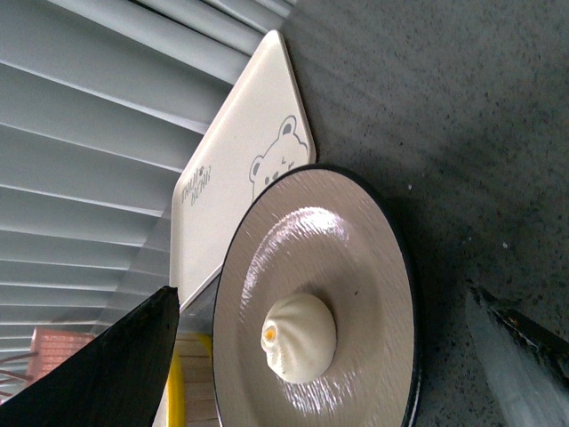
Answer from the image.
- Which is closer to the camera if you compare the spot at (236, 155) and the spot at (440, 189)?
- the spot at (440, 189)
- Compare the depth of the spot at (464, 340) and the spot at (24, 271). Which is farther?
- the spot at (24, 271)
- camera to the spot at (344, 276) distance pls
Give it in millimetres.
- ~241 mm
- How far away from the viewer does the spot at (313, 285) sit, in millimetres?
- ~267 mm
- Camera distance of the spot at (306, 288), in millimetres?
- ~272 mm
